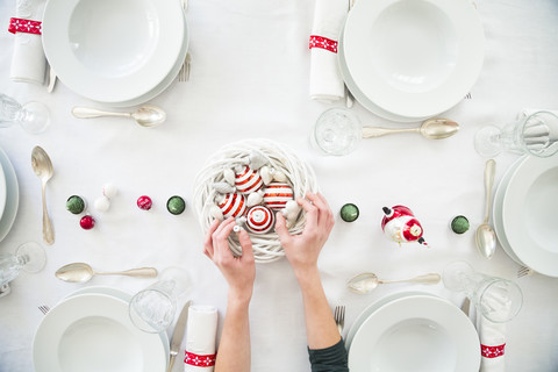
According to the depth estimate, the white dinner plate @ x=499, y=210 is 0.795 m from the camera.
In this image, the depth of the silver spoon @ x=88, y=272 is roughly 0.772 m.
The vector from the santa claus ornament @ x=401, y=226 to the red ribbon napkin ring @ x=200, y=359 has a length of 0.446 m.
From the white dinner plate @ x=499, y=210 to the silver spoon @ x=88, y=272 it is 0.832 m.
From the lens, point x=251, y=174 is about 0.685 m away.
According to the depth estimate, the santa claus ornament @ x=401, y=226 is 0.702 m from the camera.
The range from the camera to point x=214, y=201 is 0.699 m.
